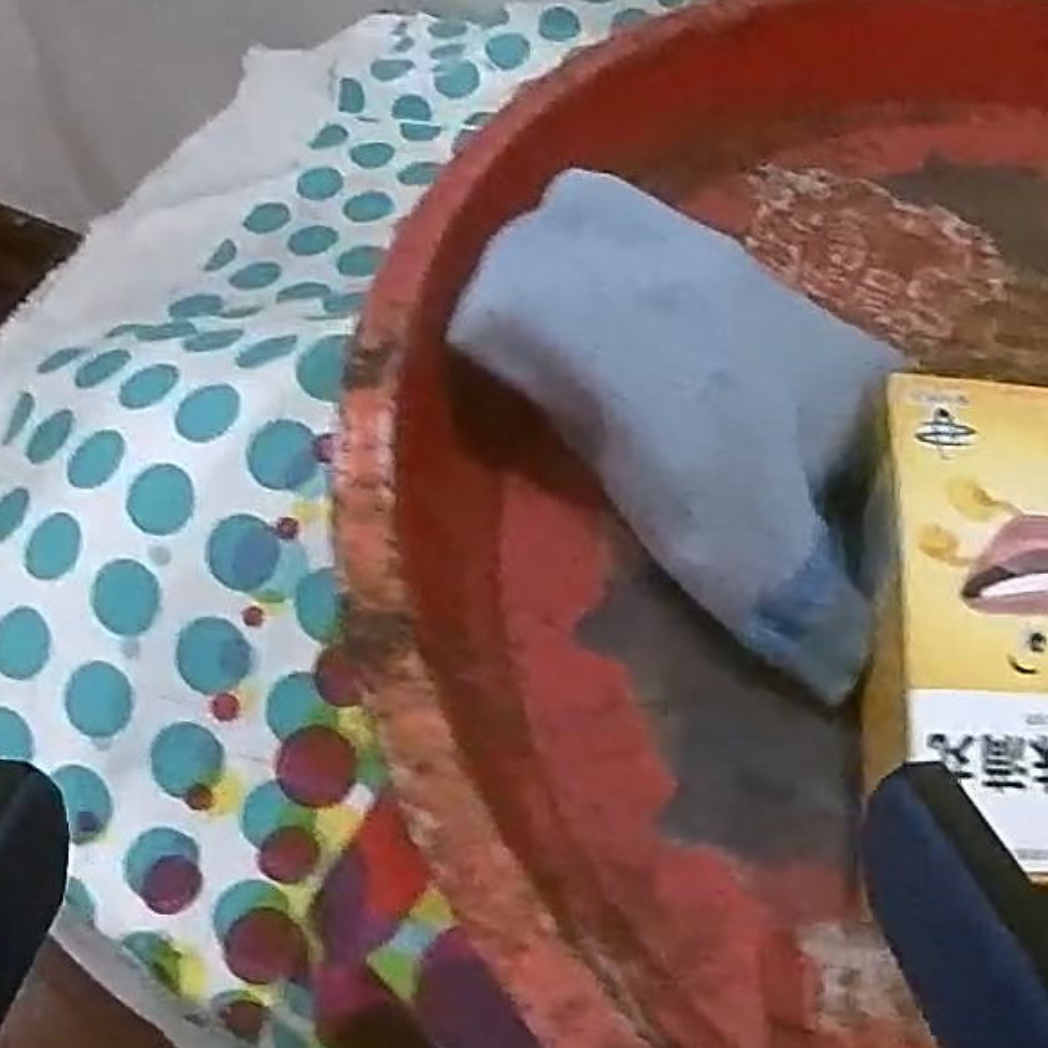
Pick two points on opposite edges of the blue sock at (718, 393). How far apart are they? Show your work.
Real size ≈ 4.9 cm
Endpoints: (627, 527), (791, 289)
Size in pixels = √((791 - 627)² + (527 - 289)²) = 289 px
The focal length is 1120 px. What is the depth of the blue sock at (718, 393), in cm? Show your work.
Depth = focal length × real size / size in pixels = 1120 × 4.9 / 289 = 19.0 cm
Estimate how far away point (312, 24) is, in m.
0.730
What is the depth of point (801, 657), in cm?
17.2
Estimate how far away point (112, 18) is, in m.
0.846
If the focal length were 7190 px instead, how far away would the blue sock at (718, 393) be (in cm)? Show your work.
Depth = focal length × real size / size in pixels = 7190 × 4.9 / 289 = 121.9 cm
